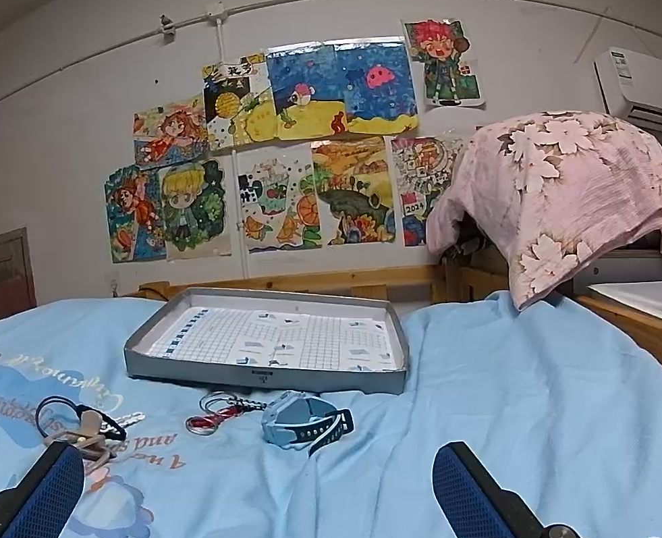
1. Give me the depth of the pink floral cloth seen at <569, 196>. Measure in millimeters. Reply in plain English.
589 mm from the camera.
2. Which one's further back, the blue wristwatch seen at <306, 420> or the shallow grey tray seen at <265, 375>? Reply in plain English.
the shallow grey tray
3. distance camera point <213, 449>
Measure in millimeters. Reply in plain English.
The camera is 312 mm from point <213, 449>.
4. how far away is point <232, 127> from the camera in this shot
Measure in millimeters. Reply in plain English.
About 1413 mm from the camera.
5. For this image, determine the depth of point <104, 170>. Measure in millimeters. Reply in plain English.
Estimated at 1454 mm.
6. How far away from the viewer does point <378, 96> sit, in millimeters? Reply in plain English.
Estimated at 1374 mm.
7. Estimate the distance that separates point <104, 170> and the blue wristwatch seen at <306, 420>. Measure in millimeters. Reply in plain English.
~1487 mm
8. In terms of distance from the camera, does point <278, 123> exceed point <422, 350>?
yes
